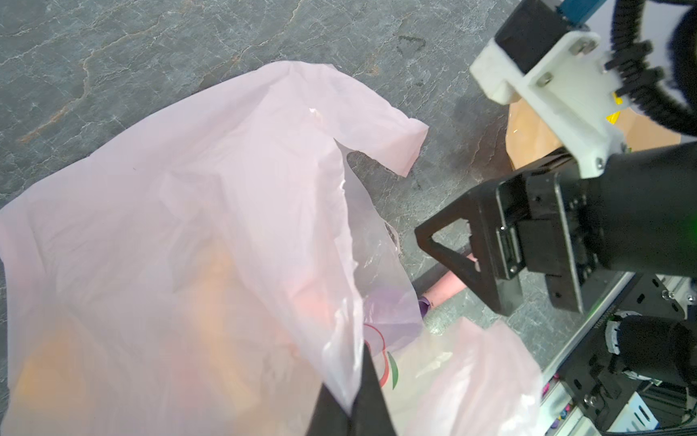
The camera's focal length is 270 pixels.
Which is further into the scene, pixel (397, 70) or pixel (412, 314)?
=> Pixel (397, 70)
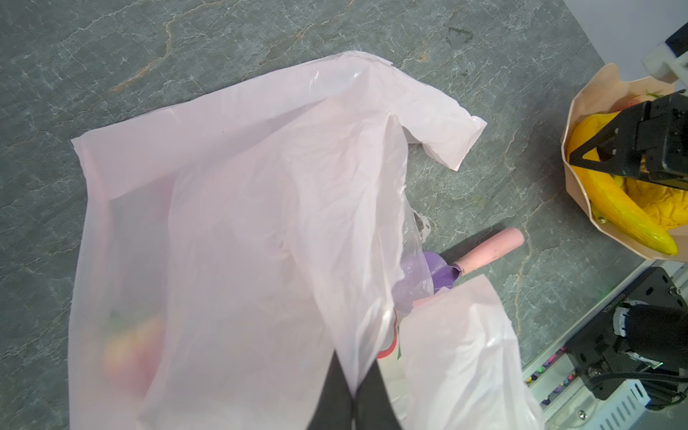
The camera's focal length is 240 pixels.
Which is further into the scene, pixel (631, 21) or pixel (489, 155)?
=> Pixel (631, 21)
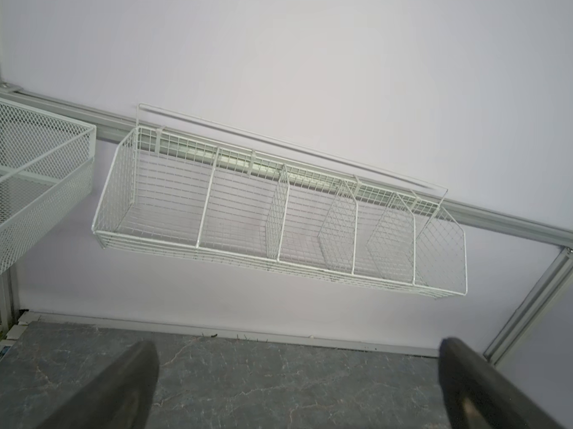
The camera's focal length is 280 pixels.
Which is further into the scene, pixel (44, 38) or pixel (395, 406)?
=> Pixel (395, 406)
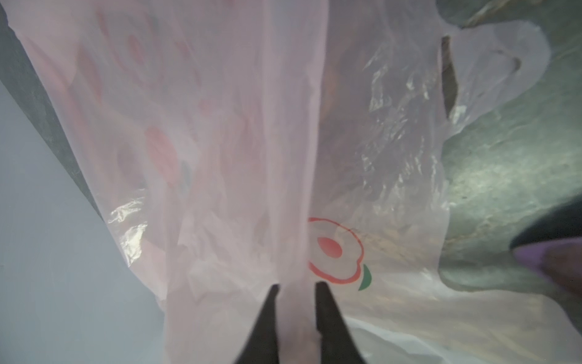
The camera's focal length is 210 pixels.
Which is further into the scene, pixel (66, 239) or pixel (371, 209)?
=> Pixel (66, 239)
